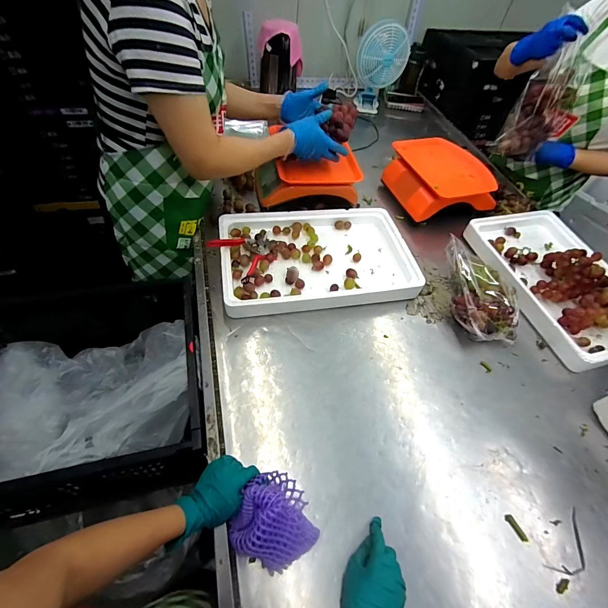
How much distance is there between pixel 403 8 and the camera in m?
1.63

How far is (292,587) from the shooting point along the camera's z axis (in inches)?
18.91

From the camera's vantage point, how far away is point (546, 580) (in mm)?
513

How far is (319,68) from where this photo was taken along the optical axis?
1.70 metres

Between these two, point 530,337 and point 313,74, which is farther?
point 313,74

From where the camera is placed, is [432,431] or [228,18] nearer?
[432,431]

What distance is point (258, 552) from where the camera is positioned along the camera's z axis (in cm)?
44.1

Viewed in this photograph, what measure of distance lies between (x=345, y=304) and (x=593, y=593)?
2.071 ft

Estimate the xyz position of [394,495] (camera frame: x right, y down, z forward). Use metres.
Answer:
(0.155, 0.327, 0.563)

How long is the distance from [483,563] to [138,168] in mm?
1007

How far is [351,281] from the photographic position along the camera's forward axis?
812mm

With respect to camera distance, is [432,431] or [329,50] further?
[329,50]

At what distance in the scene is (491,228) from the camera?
103.9 centimetres

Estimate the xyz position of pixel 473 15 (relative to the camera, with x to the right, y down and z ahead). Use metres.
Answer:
(0.943, -1.607, 1.833)

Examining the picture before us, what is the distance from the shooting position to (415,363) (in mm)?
729

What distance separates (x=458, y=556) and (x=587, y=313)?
0.63 m

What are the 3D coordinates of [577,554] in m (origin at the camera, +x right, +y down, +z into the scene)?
(0.449, 0.412, 0.540)

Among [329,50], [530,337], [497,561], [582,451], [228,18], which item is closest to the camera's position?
[497,561]

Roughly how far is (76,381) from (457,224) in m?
1.16

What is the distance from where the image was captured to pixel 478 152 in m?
1.47

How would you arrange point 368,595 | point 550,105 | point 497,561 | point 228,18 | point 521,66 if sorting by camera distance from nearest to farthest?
point 368,595 < point 497,561 < point 550,105 < point 521,66 < point 228,18

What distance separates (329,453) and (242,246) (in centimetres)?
54.6

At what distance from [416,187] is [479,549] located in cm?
92.0
